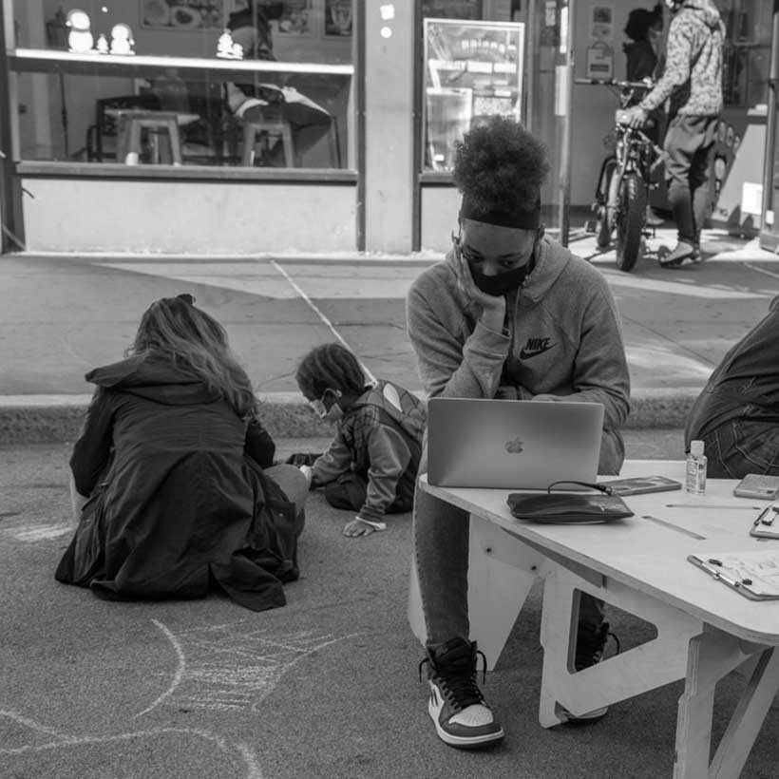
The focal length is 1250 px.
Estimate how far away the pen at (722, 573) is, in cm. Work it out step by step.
Edges: (705, 560), (737, 583)
Real size parallel to the image plane ≈ 8.4 cm
Apparent size = √((737 − 705)² + (583 − 560)²) = 39 px
Depth = focal length × real size / apparent size = 1250 × 8.4 / 39 = 269.2 cm
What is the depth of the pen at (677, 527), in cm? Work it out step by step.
Edges: (642, 515), (705, 539)
Real size parallel to the image plane ≈ 15.8 cm
Apparent size = √((705 − 642)² + (539 − 515)²) = 67 px
Depth = focal length × real size / apparent size = 1250 × 15.8 / 67 = 294.8 cm
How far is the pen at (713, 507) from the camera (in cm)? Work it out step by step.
Edges: (666, 505), (761, 507)
Real size parallel to the image plane ≈ 23.9 cm
Apparent size = √((761 − 666)² + (507 − 505)²) = 95 px
Depth = focal length × real size / apparent size = 1250 × 23.9 / 95 = 314.5 cm
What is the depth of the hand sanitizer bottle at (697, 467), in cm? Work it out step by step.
Edges: (697, 440), (695, 494)
Real size parallel to the image plane ≈ 14.1 cm
Apparent size = √((697 − 695)² + (494 − 440)²) = 54 px
Depth = focal length × real size / apparent size = 1250 × 14.1 / 54 = 326.4 cm
